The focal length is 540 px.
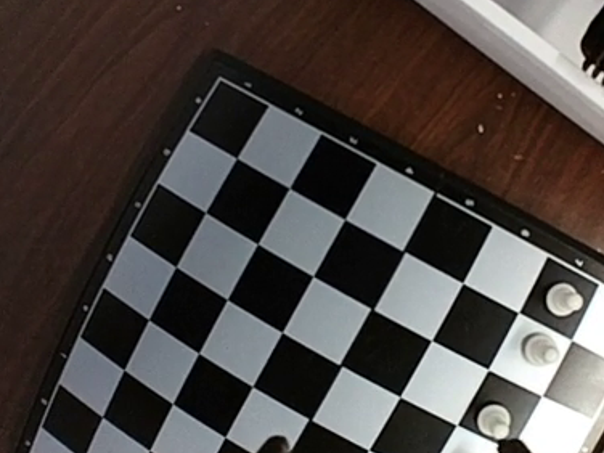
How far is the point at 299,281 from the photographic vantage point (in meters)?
0.26

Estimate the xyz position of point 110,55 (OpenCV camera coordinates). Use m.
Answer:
(-0.120, -0.101, 0.308)

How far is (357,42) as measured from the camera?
11.19 inches

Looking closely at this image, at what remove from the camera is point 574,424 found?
0.768 ft

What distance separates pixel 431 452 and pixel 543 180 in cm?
15.1

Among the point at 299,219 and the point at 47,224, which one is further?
the point at 47,224

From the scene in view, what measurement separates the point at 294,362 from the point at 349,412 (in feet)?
0.12

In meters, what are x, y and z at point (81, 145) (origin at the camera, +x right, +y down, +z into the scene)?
(-0.133, -0.046, 0.305)

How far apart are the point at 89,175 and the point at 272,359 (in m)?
0.15

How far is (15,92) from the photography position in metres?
0.32

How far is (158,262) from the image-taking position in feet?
0.90

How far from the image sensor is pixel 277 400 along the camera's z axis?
258mm

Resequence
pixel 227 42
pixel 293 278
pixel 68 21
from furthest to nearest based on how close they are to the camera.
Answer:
pixel 68 21 → pixel 227 42 → pixel 293 278

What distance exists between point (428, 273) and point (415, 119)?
0.270 feet

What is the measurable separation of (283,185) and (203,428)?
0.13 meters

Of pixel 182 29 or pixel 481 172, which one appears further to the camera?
pixel 182 29

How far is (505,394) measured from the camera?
0.24 metres

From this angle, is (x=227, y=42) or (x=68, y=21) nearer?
(x=227, y=42)

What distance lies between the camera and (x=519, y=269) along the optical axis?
24.6 centimetres

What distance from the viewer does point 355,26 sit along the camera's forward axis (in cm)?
28.5

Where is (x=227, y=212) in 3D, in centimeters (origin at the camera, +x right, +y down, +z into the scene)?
(-3.7, -0.7, 27.0)

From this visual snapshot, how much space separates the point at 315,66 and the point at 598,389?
0.743 feet

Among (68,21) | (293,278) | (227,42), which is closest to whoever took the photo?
(293,278)
